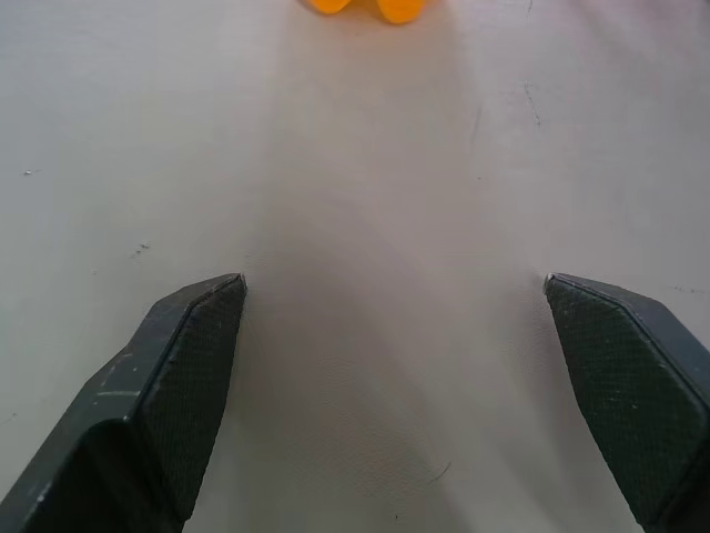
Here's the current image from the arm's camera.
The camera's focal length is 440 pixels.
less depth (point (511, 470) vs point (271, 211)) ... point (511, 470)
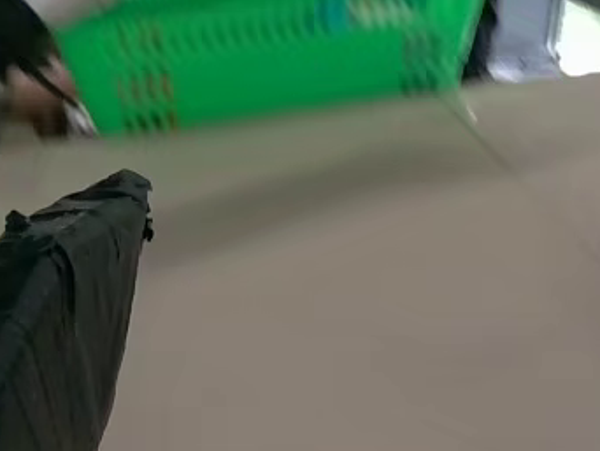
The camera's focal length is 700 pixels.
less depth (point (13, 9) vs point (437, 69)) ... point (13, 9)
